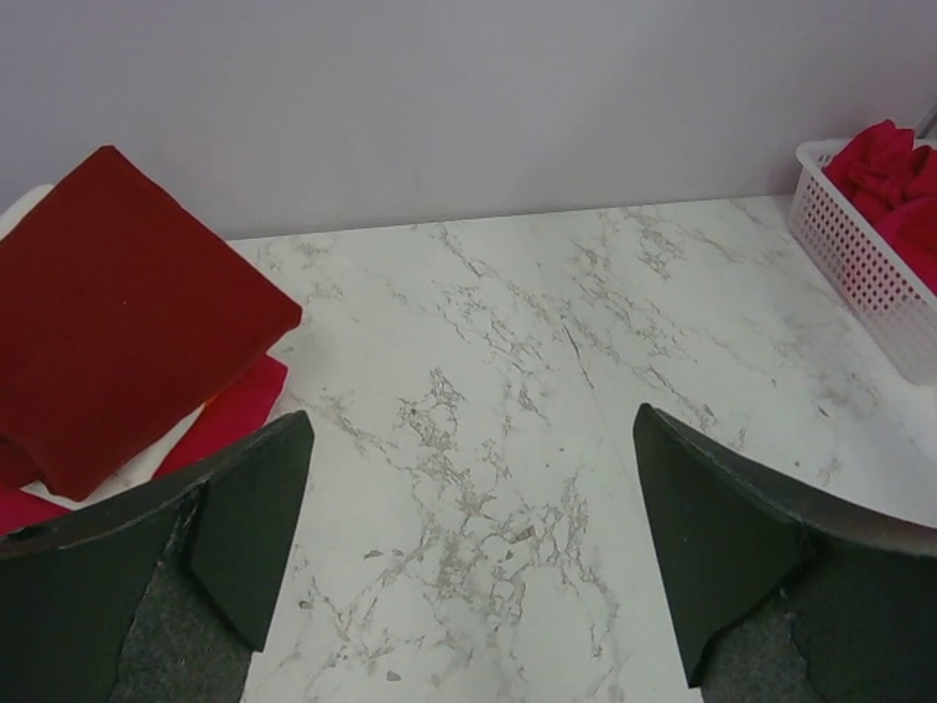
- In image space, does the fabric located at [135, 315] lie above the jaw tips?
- Yes.
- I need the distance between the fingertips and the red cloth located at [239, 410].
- About 0.400 m.
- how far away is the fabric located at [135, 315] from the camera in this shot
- About 0.404 m.
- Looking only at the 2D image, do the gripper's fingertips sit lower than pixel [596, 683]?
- No.
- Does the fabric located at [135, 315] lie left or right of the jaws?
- Left.
